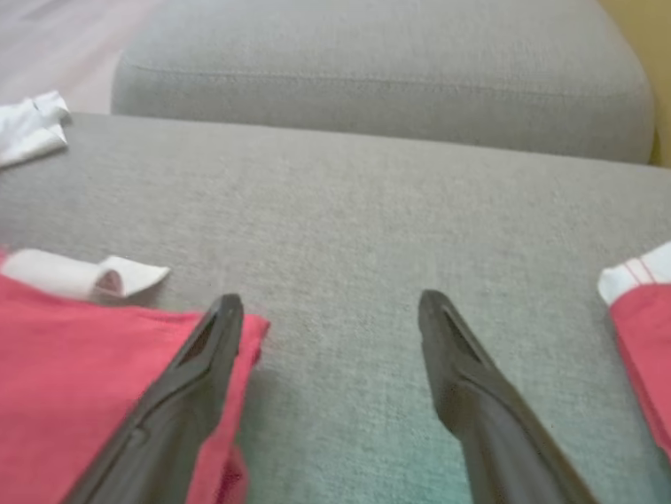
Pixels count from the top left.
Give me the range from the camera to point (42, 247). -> It's about 18.3 centimeters away.
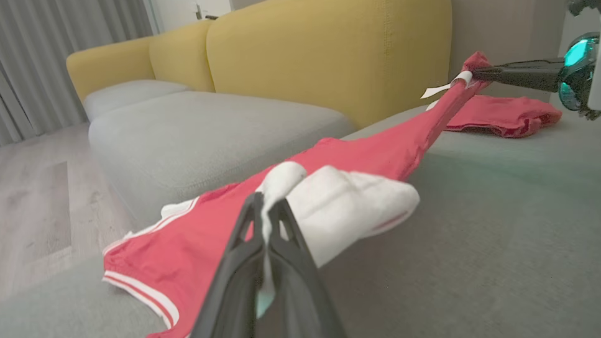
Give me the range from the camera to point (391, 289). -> It's about 24.9 centimeters away.
